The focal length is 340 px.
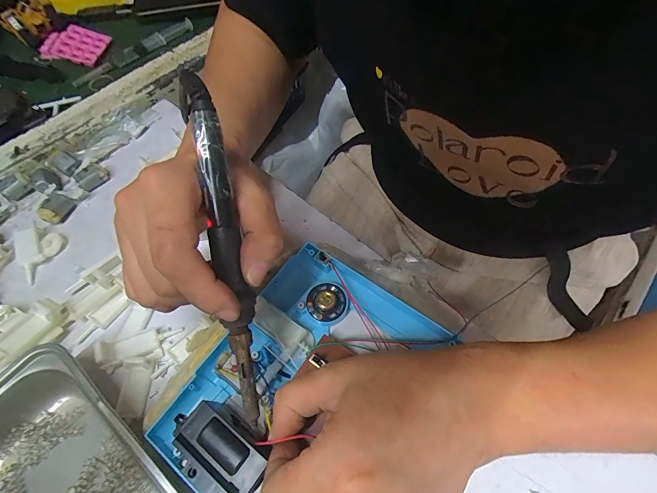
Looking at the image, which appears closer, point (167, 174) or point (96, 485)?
point (167, 174)

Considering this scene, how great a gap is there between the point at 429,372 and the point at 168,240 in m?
0.136

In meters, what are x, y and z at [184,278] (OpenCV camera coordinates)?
(-0.065, 0.014, 0.154)

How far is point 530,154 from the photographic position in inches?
7.53

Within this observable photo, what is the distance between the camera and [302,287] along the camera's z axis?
258 millimetres

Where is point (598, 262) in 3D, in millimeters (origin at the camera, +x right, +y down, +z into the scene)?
(270, 16, 343)

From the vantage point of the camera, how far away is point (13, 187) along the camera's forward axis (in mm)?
339

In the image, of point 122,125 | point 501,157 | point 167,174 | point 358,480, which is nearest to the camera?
point 358,480

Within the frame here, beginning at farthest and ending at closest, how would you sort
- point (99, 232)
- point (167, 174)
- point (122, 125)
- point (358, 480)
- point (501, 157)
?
point (122, 125)
point (99, 232)
point (501, 157)
point (167, 174)
point (358, 480)

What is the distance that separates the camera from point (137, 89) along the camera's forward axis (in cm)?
40.2

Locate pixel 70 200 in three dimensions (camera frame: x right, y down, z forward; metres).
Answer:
(-0.253, -0.045, 0.335)

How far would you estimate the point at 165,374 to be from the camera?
0.263m

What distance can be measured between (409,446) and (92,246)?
327 millimetres

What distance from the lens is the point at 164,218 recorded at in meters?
0.156

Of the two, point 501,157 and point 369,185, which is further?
point 369,185

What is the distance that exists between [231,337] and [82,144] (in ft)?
1.080

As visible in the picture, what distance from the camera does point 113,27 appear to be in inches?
18.92

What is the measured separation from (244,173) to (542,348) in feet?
0.626

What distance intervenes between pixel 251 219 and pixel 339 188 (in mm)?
240

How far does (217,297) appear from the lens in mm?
163

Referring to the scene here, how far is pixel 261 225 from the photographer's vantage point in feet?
0.603

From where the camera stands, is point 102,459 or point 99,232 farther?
point 99,232

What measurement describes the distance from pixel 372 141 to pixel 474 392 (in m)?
0.319
